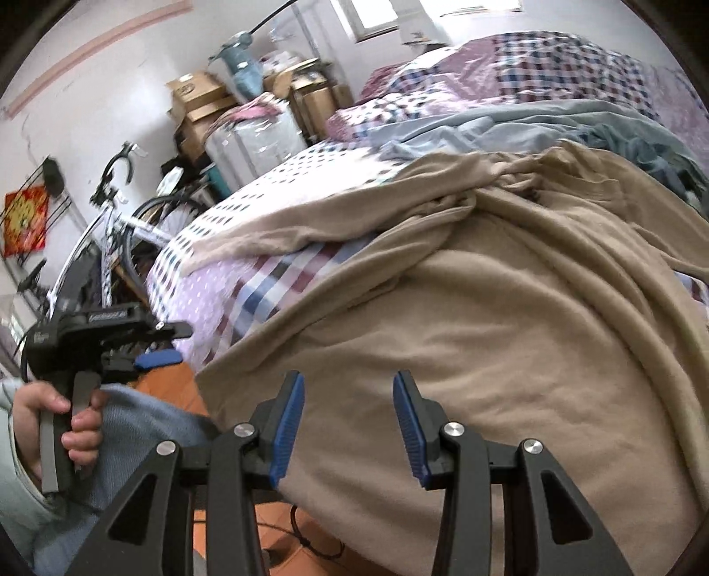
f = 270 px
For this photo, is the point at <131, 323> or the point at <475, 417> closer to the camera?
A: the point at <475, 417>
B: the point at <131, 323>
A
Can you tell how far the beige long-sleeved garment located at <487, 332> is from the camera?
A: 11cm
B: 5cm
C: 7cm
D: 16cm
D
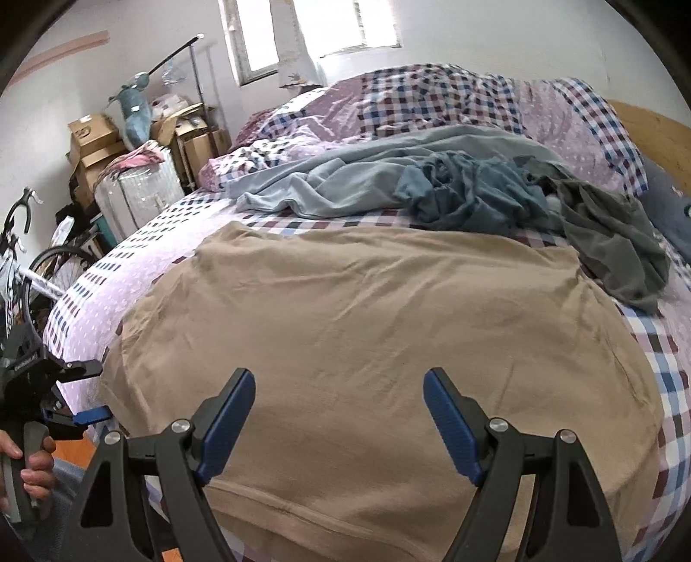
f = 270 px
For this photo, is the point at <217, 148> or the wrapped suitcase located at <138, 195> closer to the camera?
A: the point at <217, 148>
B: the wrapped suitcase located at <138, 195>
B
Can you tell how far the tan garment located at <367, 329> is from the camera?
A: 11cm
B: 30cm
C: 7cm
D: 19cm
D
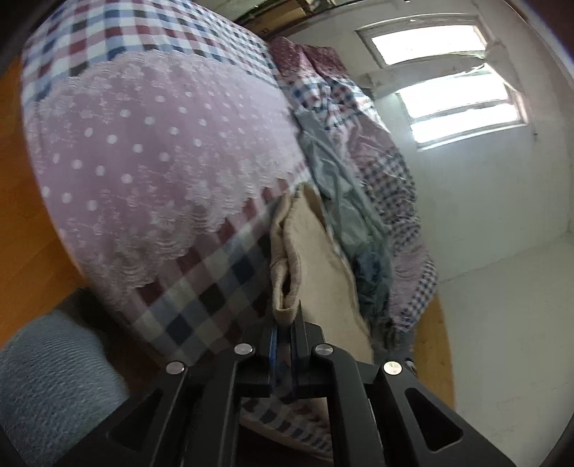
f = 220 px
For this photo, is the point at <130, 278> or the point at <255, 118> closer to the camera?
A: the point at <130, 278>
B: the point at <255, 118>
A
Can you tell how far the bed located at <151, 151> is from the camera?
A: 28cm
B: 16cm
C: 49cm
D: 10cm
B
